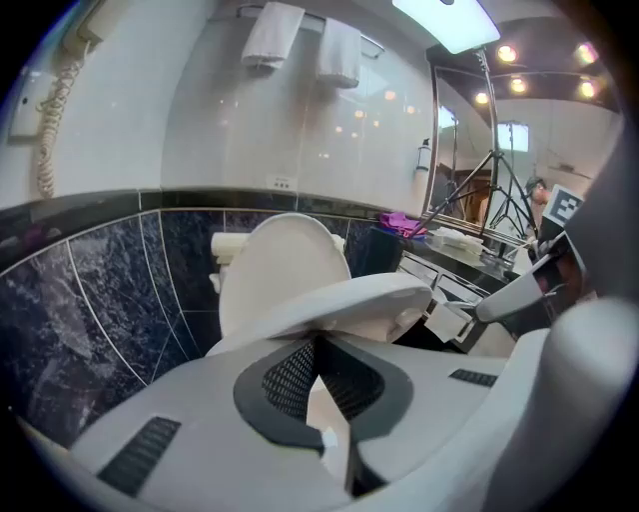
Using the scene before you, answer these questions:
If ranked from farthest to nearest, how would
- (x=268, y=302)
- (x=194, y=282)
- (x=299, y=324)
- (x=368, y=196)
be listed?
(x=368, y=196) → (x=194, y=282) → (x=268, y=302) → (x=299, y=324)

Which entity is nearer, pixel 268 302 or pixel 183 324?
pixel 268 302

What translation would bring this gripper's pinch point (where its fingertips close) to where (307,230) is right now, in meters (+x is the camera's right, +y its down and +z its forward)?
(-0.030, -0.109, 0.248)

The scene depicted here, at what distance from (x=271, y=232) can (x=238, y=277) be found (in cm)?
12.4

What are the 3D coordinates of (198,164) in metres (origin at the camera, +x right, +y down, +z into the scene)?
(-0.363, -0.275, 0.353)

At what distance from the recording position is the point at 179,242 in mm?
409

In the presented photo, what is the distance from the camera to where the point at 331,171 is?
0.506 metres

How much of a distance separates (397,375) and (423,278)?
491mm

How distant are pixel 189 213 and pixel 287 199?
1.080 feet

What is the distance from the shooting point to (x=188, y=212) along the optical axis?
15.40 inches

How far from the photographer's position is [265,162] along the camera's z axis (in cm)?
42.4

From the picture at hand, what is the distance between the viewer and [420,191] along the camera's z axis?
0.683 metres

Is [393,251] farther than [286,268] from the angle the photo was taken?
Yes

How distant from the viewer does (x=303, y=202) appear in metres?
0.510

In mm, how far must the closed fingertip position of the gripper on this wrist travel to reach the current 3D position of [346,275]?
303

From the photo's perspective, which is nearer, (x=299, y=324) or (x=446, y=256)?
(x=299, y=324)

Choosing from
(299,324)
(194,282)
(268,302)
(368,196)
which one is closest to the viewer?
(299,324)

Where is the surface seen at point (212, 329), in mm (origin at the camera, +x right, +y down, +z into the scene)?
(-470, 342, 560)

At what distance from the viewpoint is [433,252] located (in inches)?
15.48

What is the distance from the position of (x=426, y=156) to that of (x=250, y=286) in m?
0.896

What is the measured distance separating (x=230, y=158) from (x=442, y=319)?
80.8cm

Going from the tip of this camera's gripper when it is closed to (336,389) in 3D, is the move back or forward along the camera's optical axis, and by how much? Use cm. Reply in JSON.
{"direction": "back", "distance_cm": 3.3}

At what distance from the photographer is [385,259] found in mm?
587

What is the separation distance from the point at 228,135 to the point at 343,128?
1.307 feet

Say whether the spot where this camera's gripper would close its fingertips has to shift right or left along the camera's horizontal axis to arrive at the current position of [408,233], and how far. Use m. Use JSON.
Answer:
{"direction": "right", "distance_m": 0.349}

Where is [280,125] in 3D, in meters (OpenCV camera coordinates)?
(-0.116, -0.412, 0.392)

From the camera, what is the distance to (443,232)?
1.869ft
